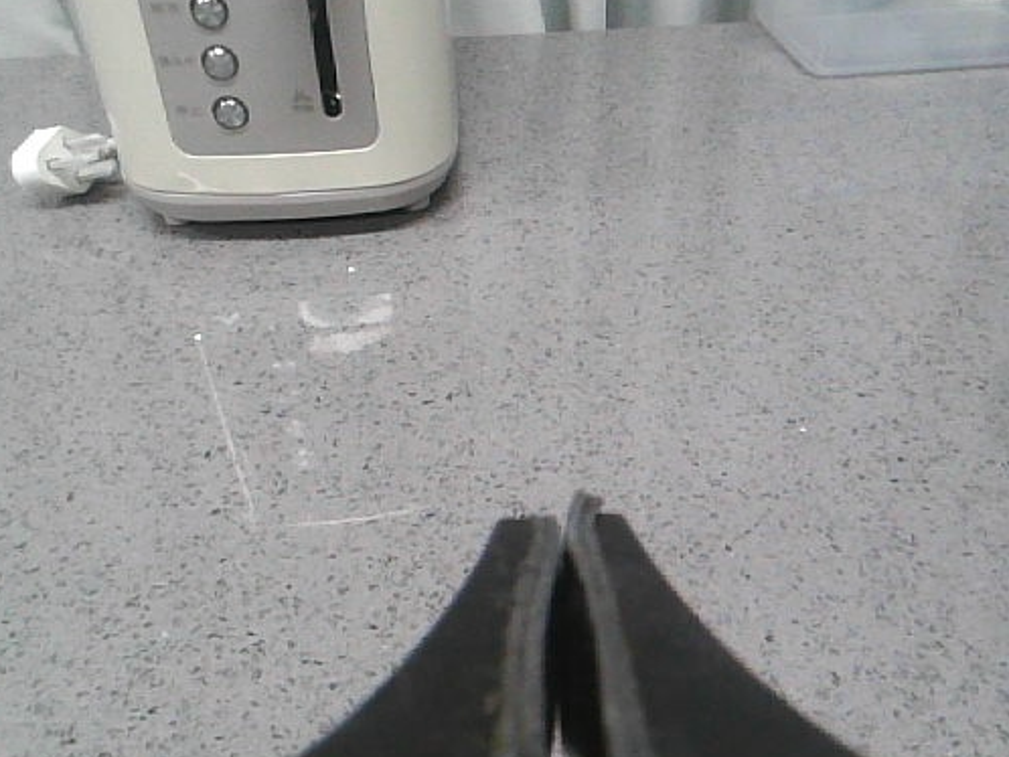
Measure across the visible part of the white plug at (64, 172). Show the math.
Real size ≈ 3.3 cm
Edges: (64, 126), (64, 197)
Size in the image = 197 - 126 = 71 px
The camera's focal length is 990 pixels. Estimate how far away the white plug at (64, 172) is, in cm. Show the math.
Distance from the camera = focal length * real size / size in the image = 990 * 3.3 / 71 = 46.0 cm
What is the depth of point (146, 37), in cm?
38.5
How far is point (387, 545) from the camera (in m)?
0.30
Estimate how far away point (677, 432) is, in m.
0.34
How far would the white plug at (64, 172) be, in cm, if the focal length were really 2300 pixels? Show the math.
Distance from the camera = focal length * real size / size in the image = 2300 * 3.3 / 71 = 106.9 cm
